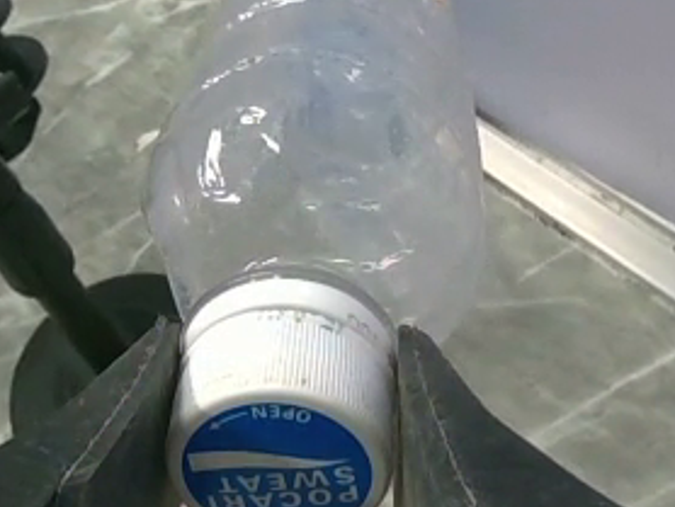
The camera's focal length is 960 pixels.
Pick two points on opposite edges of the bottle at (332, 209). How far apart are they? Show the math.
Physical size ≈ 5.9 cm
Opposite edges: (152, 226), (479, 197)
Size in the image = √((479 - 152)² + (226 - 197)²) = 328 px
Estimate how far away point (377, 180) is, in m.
0.158
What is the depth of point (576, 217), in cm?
44.6
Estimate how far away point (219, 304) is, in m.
0.132
